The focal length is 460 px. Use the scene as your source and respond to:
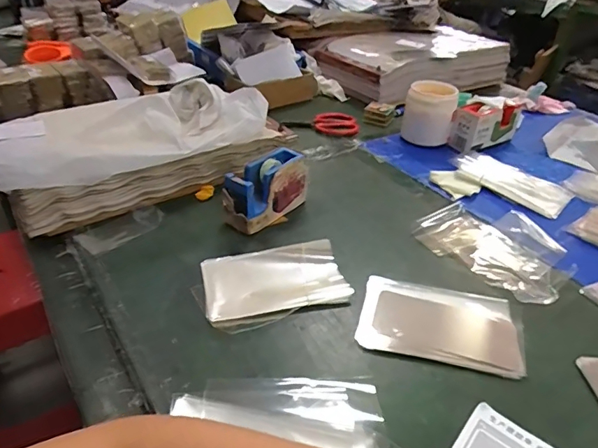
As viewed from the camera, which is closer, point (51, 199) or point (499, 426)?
point (499, 426)

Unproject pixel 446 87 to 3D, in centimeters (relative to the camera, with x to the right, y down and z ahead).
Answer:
(27.9, -25.9, 87.2)

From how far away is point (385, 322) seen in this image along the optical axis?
516mm

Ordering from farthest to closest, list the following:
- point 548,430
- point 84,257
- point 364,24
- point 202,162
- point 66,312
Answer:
point 364,24, point 202,162, point 84,257, point 66,312, point 548,430

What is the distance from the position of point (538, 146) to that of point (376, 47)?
0.556 metres

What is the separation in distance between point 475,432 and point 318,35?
1044 mm

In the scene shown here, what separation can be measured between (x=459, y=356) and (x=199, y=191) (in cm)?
44.5

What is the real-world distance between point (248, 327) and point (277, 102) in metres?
0.680

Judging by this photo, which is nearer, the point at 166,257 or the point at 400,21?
the point at 166,257

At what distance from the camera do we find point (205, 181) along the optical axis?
2.406 ft

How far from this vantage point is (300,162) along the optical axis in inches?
26.78

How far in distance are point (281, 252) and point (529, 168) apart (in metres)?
0.541

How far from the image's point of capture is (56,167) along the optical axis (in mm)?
610

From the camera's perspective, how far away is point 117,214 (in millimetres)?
674

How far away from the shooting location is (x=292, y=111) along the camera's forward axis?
1030mm

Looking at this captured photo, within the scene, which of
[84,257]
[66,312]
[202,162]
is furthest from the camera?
[202,162]

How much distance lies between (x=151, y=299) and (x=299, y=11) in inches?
37.80

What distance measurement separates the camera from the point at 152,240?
0.635m

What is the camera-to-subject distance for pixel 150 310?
52.8cm

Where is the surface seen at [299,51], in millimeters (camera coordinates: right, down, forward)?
(1, -437, 1160)

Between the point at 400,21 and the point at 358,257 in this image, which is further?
the point at 400,21

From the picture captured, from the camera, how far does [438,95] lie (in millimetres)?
862

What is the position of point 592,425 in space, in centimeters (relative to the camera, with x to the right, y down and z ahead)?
(27.6, 18.9, 43.2)
